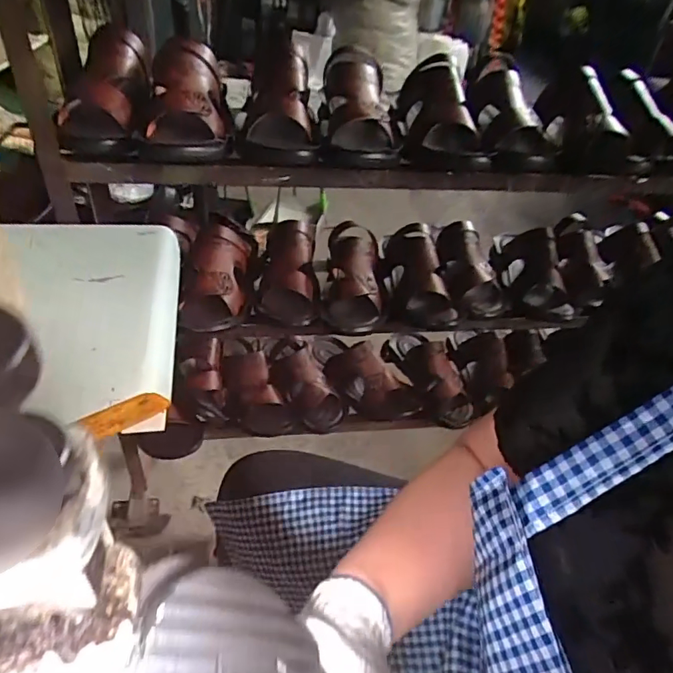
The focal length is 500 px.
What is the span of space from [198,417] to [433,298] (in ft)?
1.630

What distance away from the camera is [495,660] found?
26.9cm

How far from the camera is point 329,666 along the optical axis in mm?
229

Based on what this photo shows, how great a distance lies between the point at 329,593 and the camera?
287mm

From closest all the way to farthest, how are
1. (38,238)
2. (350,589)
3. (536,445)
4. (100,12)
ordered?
1. (350,589)
2. (536,445)
3. (38,238)
4. (100,12)

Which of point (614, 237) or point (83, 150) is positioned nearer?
point (83, 150)

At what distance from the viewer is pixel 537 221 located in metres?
2.539

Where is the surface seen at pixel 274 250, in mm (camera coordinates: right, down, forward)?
(-111, -153, 891)

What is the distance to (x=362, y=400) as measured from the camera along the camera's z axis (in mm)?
1065

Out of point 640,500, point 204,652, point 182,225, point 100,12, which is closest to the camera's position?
point 204,652

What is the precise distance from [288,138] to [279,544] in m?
0.534

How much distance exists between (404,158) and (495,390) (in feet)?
2.045

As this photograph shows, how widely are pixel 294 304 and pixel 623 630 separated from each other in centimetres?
66.6

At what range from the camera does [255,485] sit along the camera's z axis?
2.141 ft

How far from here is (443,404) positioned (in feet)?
3.524

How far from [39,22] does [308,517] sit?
0.767 meters

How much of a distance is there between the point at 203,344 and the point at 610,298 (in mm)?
812

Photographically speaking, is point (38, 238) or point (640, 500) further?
point (38, 238)

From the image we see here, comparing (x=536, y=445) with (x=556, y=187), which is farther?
(x=556, y=187)

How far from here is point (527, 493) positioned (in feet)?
0.860

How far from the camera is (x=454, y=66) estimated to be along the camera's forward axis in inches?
29.10

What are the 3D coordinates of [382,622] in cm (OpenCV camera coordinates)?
(2.6, 16.1, 28.1)

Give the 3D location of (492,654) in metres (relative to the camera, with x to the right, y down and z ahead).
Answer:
(0.085, 0.172, 0.271)
